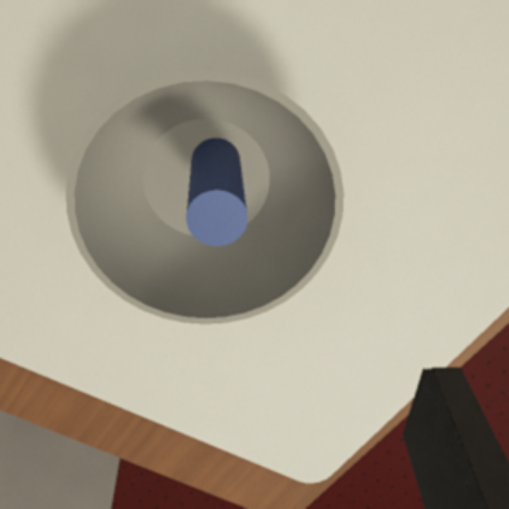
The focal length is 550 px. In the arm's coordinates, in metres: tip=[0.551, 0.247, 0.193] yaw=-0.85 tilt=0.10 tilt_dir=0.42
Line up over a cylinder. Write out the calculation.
Cylinder: at (217, 194)
Going straight down, the gripper lands at: (192, 150)
Gap right in the picture ≈ 0.009 m
Gap up in the picture ≈ 0.004 m
Picture right, in the arm's axes = (cos(yaw), sin(yaw)) = (cos(-0.85), sin(-0.85)) = (0.660, -0.751)
Picture up, in the arm's axes = (-sin(yaw), cos(yaw)) = (0.751, 0.660)
Move = gap right × picture right + gap up × picture up = 0.009 × (0.660, -0.751) + 0.004 × (0.751, 0.660) = (0.009, -0.004) m
Target = tip + move = (0.551, 0.247) + (0.009, -0.004) = (0.560, 0.243) m
Distance to move = √(0.009² + (-0.004)²) = 0.010 m
Lined up already (within 0.02 m)? 0.010 < 0.02, so yes
